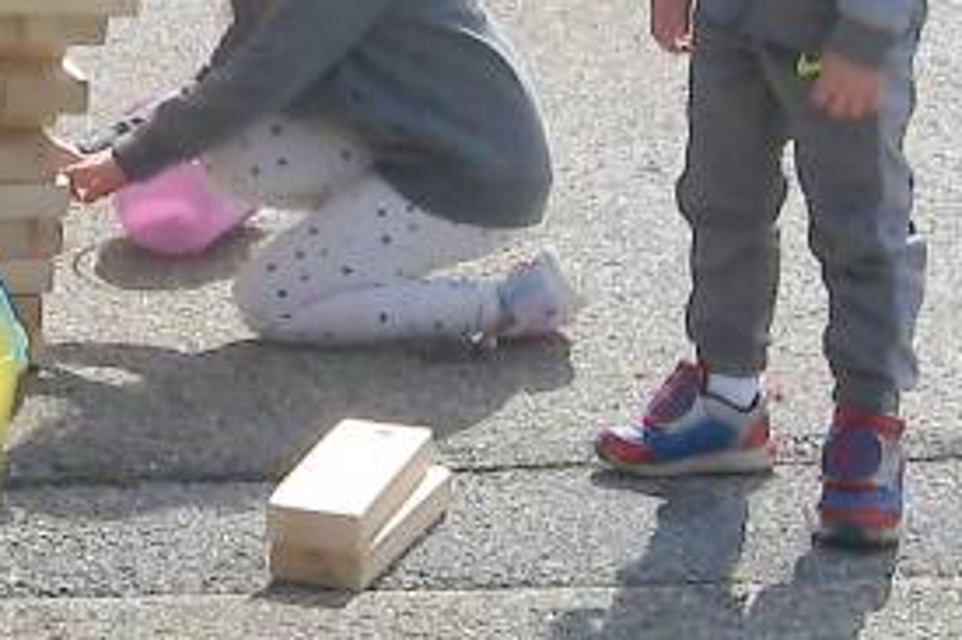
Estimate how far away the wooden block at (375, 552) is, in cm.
655.4
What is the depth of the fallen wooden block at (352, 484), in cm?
661.3
